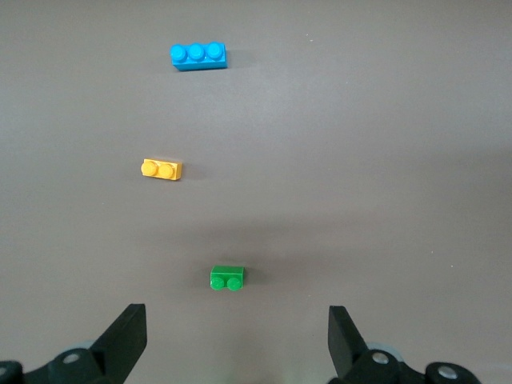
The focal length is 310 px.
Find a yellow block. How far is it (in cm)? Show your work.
Pixel: (154, 168)
Edge pixels: (141, 167), (180, 172)
Span in the image = sqrt((180 - 141)^2 + (172 - 167)^2) = 39 px
Actual span: about 7.1 cm
Depth = focal length * actual span / span in the image = 310 * 7.1 / 39 = 56.4 cm
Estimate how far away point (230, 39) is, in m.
0.573
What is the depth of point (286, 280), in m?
0.644
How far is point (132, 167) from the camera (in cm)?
60.9
